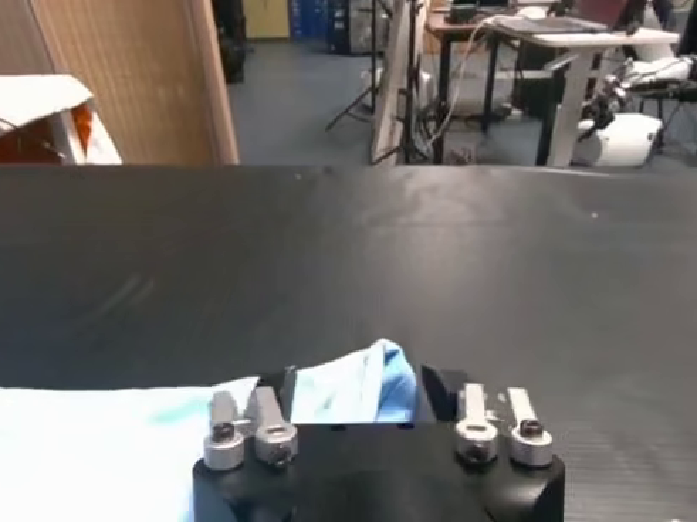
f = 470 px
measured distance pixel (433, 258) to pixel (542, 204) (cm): 14.0
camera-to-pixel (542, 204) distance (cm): 42.7
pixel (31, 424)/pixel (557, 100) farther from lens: pixel (557, 100)
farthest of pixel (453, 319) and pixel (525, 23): pixel (525, 23)
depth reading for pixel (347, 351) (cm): 27.7
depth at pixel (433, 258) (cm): 35.8
